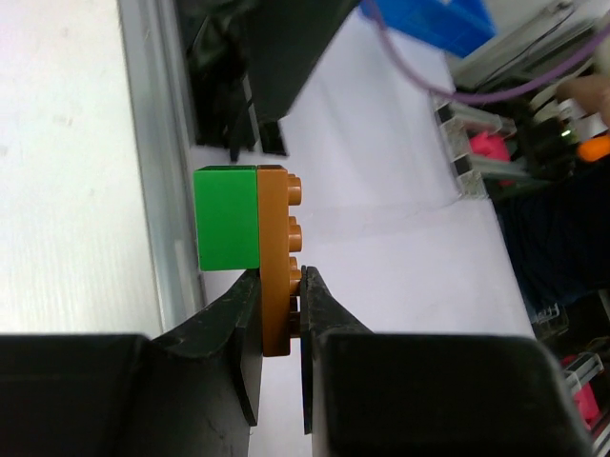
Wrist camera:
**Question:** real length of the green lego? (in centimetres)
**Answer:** 3.3

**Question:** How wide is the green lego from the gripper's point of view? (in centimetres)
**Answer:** 1.9

